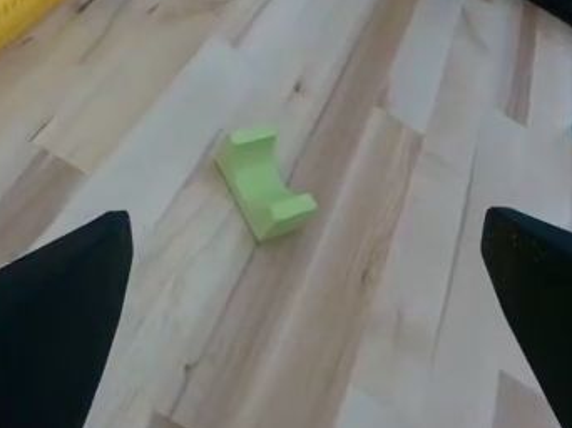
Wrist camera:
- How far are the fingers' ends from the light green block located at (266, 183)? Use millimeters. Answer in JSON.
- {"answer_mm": 216}
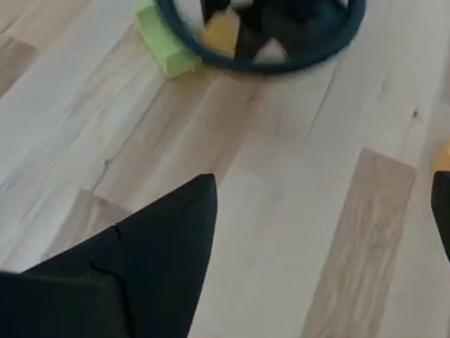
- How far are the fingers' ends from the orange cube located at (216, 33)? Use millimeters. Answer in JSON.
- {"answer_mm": 240}
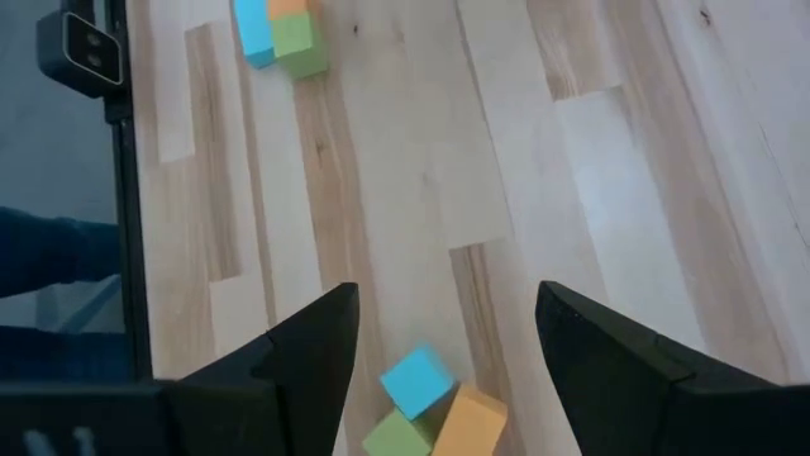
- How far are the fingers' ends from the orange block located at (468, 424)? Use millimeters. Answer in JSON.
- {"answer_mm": 144}
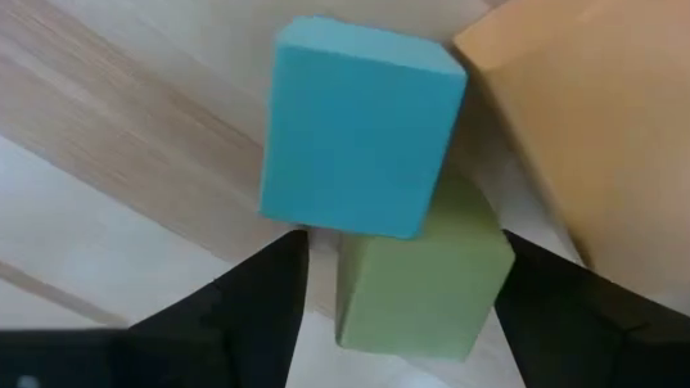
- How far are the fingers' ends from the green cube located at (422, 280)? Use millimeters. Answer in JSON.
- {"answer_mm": 29}
